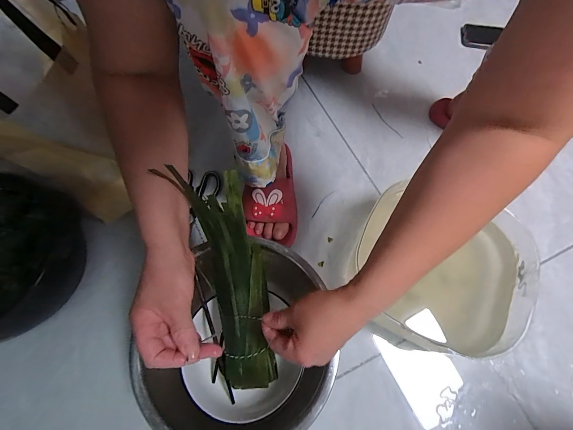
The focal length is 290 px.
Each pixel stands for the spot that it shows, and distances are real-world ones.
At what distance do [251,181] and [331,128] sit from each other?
29.4cm

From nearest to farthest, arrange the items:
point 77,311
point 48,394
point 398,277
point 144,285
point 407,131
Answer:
point 398,277 < point 144,285 < point 48,394 < point 77,311 < point 407,131

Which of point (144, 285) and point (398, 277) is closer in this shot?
point (398, 277)

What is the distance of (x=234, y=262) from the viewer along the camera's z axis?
1.246ft

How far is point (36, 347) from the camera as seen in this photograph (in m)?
0.473

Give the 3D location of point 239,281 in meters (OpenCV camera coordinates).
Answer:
(-0.063, 0.089, 0.388)

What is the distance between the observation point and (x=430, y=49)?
29.41 inches

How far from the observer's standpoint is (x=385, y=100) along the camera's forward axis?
0.681 m

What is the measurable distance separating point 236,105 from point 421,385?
506mm

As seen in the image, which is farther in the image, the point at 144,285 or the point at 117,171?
the point at 117,171

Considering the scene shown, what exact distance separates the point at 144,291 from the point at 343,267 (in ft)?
1.124

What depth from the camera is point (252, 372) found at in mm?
417

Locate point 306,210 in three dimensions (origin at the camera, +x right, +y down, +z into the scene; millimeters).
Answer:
(41, -9, 577)

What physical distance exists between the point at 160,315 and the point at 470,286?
0.490 meters

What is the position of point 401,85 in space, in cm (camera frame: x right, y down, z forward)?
(28.0, -31.5, 70.5)

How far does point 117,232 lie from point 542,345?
77.8 cm

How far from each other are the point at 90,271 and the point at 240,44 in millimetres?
499

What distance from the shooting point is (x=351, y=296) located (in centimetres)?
27.5

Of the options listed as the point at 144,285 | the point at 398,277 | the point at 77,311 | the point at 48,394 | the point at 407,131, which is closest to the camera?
the point at 398,277

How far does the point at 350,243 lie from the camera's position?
54.6cm

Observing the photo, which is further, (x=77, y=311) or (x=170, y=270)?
(x=77, y=311)

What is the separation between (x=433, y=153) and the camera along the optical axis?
279 mm

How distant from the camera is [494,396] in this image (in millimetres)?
456
